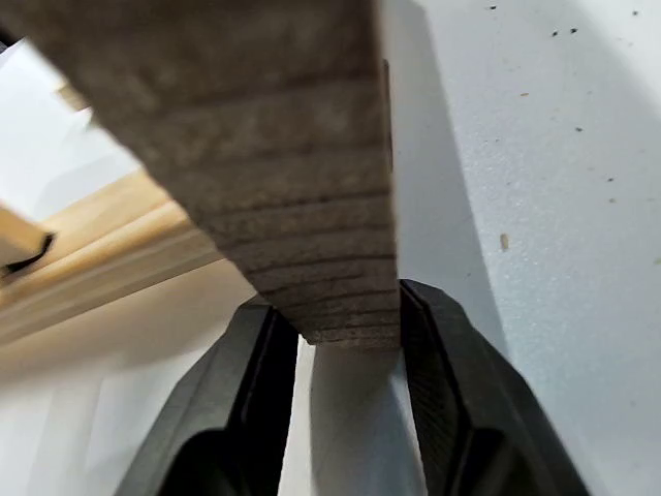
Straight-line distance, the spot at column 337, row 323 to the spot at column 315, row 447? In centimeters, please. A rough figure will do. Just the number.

4

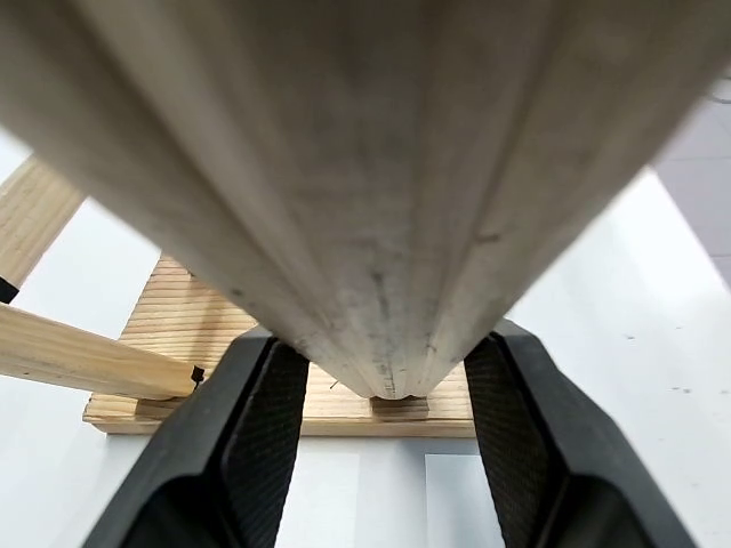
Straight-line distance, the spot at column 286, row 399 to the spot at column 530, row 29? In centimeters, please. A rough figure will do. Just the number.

7

